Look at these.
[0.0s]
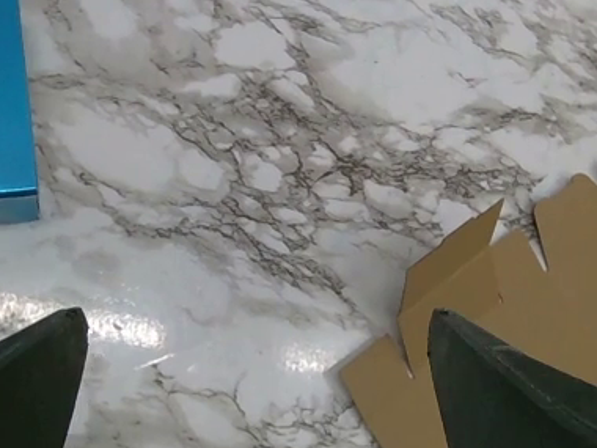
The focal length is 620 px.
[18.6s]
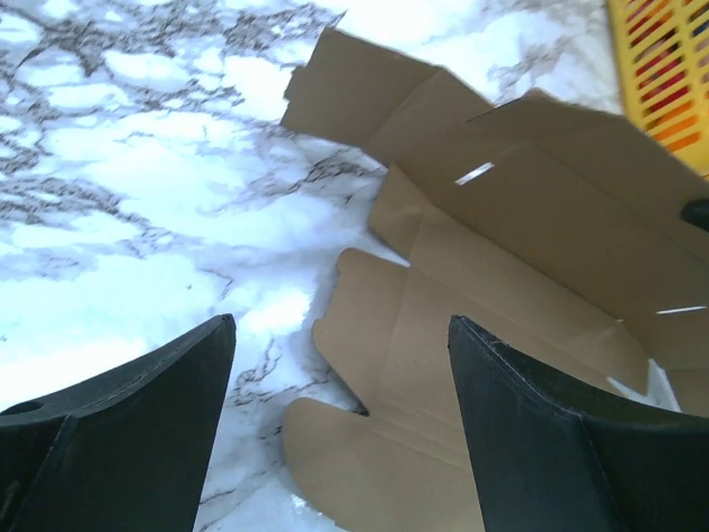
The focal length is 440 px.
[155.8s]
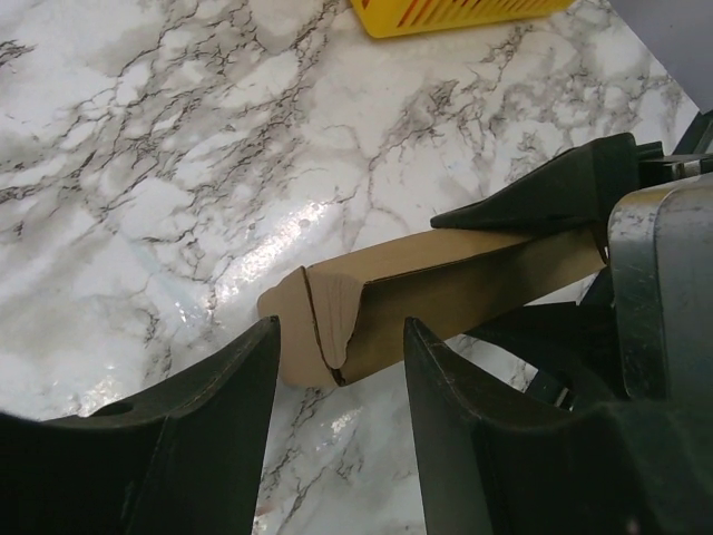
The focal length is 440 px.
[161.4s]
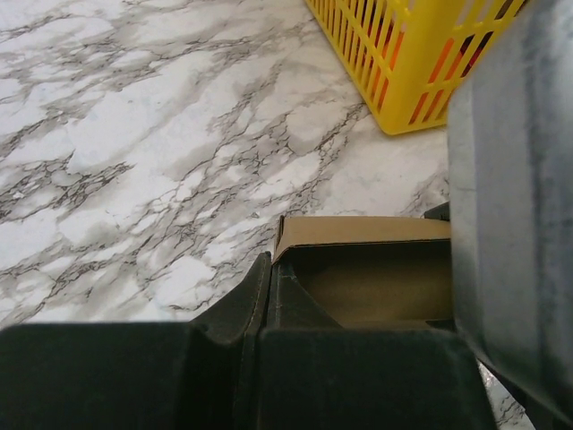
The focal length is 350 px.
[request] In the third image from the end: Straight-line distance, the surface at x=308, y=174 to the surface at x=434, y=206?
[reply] approx. 8.4 cm
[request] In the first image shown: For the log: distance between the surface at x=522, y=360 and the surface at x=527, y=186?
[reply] approx. 40.9 cm
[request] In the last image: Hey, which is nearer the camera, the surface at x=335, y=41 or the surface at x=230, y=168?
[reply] the surface at x=230, y=168
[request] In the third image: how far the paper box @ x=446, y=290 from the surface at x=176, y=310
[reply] approx. 15.0 cm
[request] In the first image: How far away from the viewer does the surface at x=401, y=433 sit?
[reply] approx. 40.5 cm
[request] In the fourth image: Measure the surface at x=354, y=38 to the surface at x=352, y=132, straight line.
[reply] approx. 8.5 cm
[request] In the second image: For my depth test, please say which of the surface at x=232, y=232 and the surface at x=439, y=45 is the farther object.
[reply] the surface at x=439, y=45
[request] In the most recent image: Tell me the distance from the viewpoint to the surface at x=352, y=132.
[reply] approx. 33.5 cm
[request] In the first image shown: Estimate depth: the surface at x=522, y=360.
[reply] approx. 10.8 cm
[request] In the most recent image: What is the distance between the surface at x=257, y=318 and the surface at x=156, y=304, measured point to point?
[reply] approx. 18.8 cm
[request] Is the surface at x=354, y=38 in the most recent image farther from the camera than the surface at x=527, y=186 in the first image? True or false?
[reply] false
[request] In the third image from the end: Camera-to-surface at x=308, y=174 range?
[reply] approx. 25.2 cm
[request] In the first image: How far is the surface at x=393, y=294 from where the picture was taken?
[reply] approx. 43.2 cm
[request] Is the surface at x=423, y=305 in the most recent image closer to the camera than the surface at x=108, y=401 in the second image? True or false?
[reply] false
